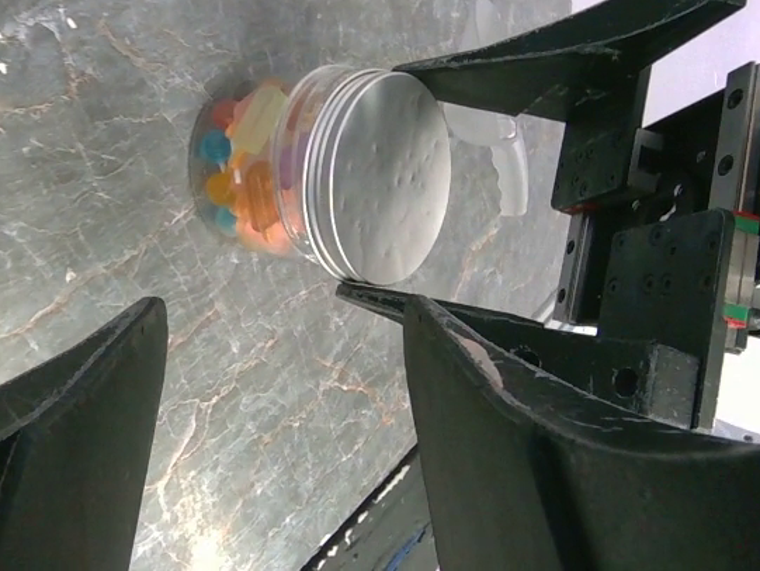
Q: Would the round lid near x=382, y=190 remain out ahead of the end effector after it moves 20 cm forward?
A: nope
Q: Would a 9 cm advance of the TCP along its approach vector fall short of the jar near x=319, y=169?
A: nope
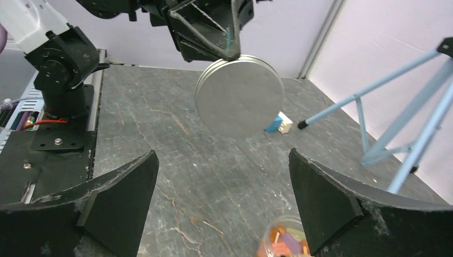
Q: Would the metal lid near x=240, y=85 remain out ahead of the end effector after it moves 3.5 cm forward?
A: yep
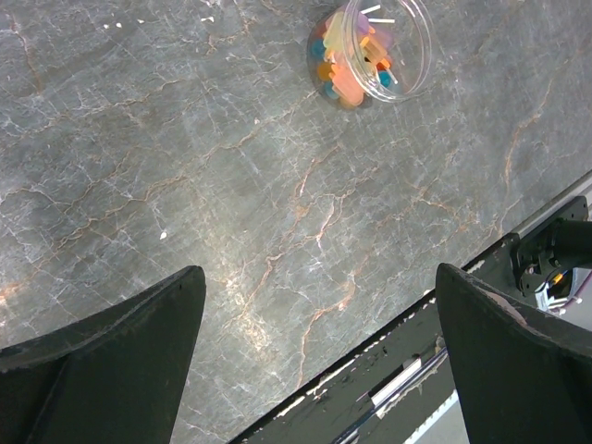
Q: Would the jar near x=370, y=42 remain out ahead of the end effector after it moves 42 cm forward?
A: nope
